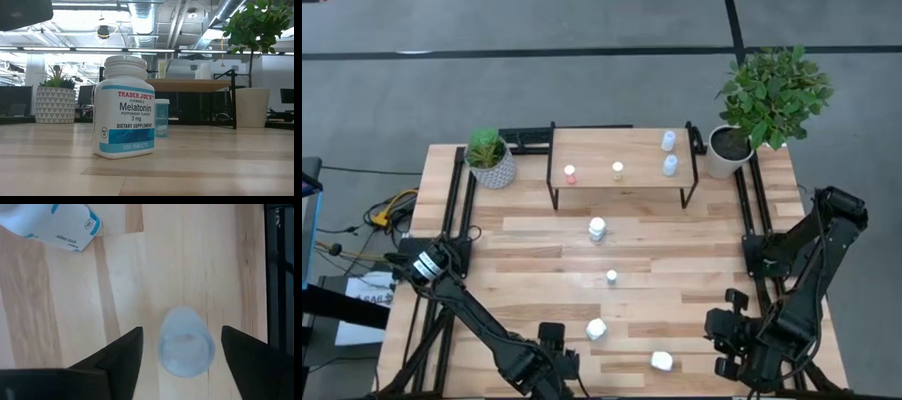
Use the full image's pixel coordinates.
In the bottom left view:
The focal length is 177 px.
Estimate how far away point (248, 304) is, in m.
0.148
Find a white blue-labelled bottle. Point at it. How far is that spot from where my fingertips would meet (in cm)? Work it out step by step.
Where the fingertips would meet: pixel (182, 334), depth: about 11.0 cm
White blue-labelled bottle: pixel (55, 226), depth: about 10.3 cm
Ahead = object depth - fingertip depth = 10.3 - 11.0 = -0.7 cm
Right of the fingertips: about -7.5 cm
Down from the fingertips: about -6.5 cm
Total distance = sqrt(ahead^2 + right^2 + down^2) = sqrt((-0.7)^2 + (-7.5)^2 + (-6.5)^2) = 9.9 cm
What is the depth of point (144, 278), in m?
0.150
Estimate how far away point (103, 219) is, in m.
0.146
